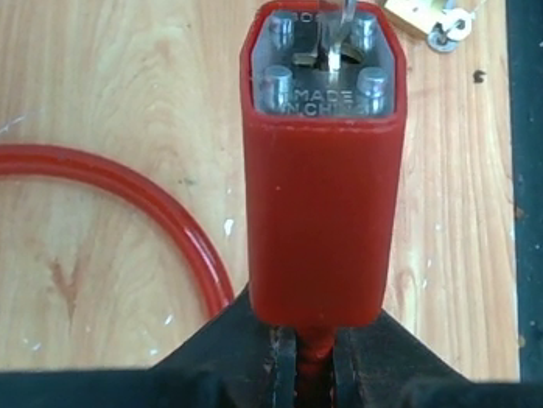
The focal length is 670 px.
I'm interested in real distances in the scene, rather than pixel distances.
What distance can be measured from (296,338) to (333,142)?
3.4 cm

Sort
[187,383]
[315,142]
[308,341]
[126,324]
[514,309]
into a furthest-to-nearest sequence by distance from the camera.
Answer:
[514,309]
[126,324]
[308,341]
[315,142]
[187,383]

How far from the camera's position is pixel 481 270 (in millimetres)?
312

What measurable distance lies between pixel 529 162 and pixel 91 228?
0.22m

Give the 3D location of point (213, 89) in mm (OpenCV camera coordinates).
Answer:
(-26, -52, 306)

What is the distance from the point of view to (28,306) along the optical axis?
27.9 cm

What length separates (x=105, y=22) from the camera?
0.30 m

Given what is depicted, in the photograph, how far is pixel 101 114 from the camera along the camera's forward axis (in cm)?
29.6

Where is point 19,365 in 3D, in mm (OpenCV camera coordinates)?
(-99, 63, 275)

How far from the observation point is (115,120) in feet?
0.97

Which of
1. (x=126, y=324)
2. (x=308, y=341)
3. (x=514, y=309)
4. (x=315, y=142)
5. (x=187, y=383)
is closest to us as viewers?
(x=187, y=383)

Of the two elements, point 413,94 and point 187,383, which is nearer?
point 187,383

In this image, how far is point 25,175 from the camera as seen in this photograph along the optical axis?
0.29 m

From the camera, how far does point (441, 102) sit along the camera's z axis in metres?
0.32

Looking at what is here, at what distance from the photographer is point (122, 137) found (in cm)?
29.6

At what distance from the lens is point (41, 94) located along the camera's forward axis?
29.3 centimetres

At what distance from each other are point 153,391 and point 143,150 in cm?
26.9

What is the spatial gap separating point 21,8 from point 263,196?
0.26m

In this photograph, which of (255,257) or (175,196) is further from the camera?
(175,196)

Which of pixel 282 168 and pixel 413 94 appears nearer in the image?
pixel 282 168

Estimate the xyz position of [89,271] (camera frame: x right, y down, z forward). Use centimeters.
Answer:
(-7.5, 2.8, 28.5)

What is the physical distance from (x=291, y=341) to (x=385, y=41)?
42mm

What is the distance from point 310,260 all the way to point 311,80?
22 millimetres
